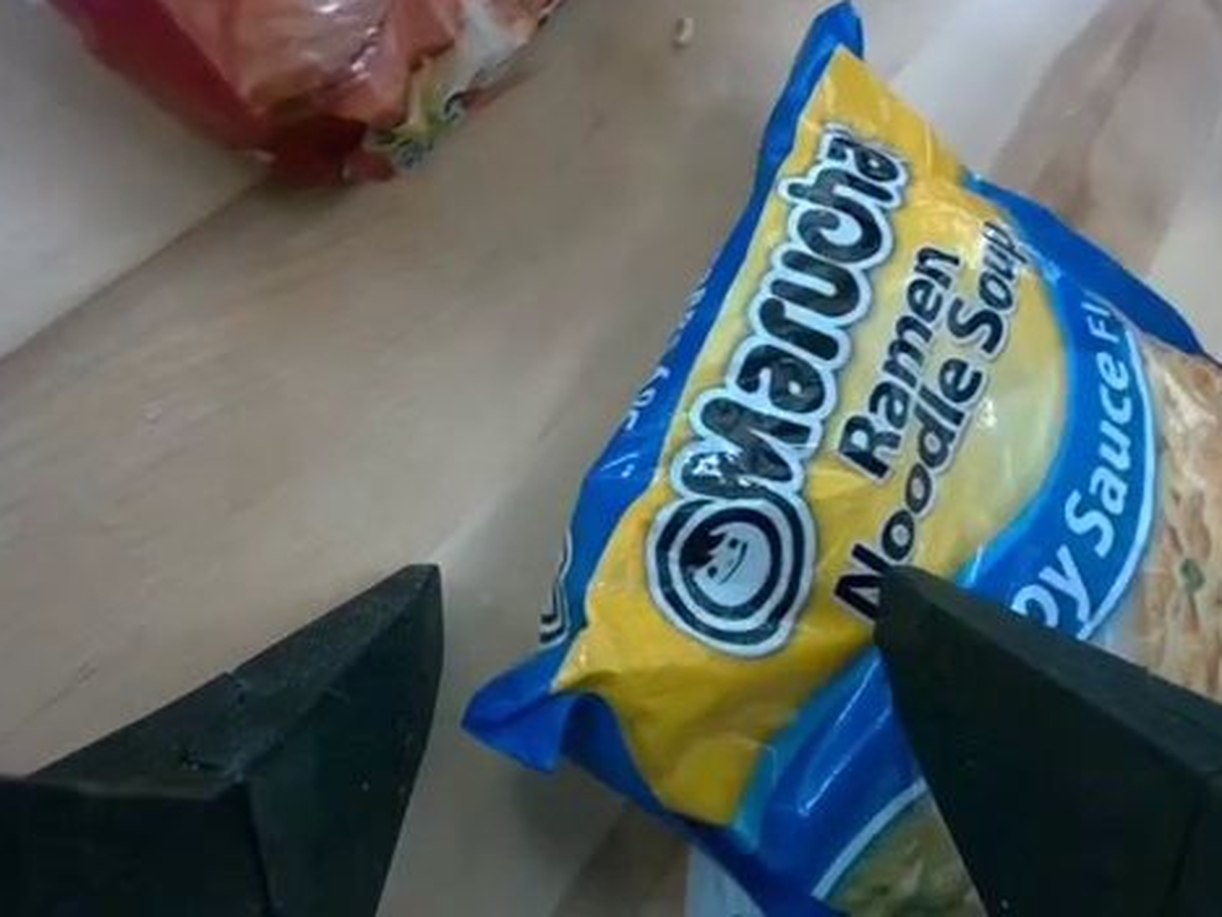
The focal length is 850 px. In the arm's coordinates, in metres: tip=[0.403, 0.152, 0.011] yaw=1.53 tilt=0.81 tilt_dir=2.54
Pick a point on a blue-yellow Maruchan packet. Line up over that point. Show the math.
Blue-yellow Maruchan packet: at (891, 500)
Going straight down, the gripper lands at: (665, 602)
Offset right in the image ~ 0.017 m
Offset up in the image ~ 0.010 m
Image right, in the arm's axes = (cos(yaw), sin(yaw)) = (cos(1.53), sin(1.53)) = (0.041, 0.999)
Image up, in the arm's axes = (-sin(yaw), cos(yaw)) = (-0.999, 0.041)
Move = offset right * image right + offset up * image up = 0.017 * (0.041, 0.999) + 0.010 * (-0.999, 0.041) = (-0.009, 0.017) m
New position = tip + move = (0.403, 0.152) + (-0.009, 0.017) = (0.394, 0.169) m
Distance to move = sqrt((-0.009)**2 + 0.017**2) = 0.019 m
Lined up to begin with (within 0.02 m)? 0.019 < 0.02, so yes
